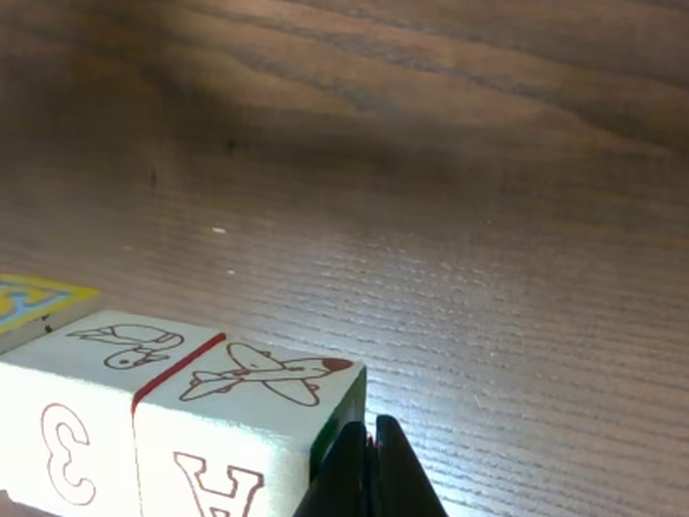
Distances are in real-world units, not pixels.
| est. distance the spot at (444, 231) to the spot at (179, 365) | 12cm. |
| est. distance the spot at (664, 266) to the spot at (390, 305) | 9cm. |
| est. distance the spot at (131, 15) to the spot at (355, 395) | 21cm. |
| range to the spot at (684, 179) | 18cm. |
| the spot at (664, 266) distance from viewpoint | 18cm. |
